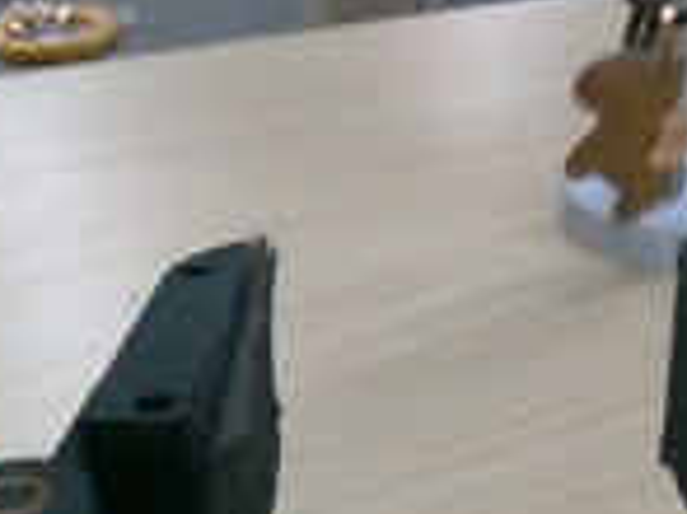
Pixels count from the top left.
**Question:** camera to the charm located at (633, 133) distance pls
No need to be exact. Tell me briefly.
**Answer:** Looks like 12 inches.

**Question:** Is it the case that the point at (287, 408) is closer to the camera than the point at (231, 123)?
**Answer:** Yes

**Question:** depth check: the point at (142, 63) vs the point at (329, 404), which is farther
Tell me briefly.
**Answer:** The point at (142, 63) is further away.

**Question:** Compute the depth difference, the point at (665, 35) minus the point at (7, 488). No need to be exact. Tell me briefly.
**Answer:** 9 inches behind.

**Question:** How far back from the lens is the point at (567, 278)? No need to be exact. Tell me briefly.
**Answer:** 12 inches from the camera.

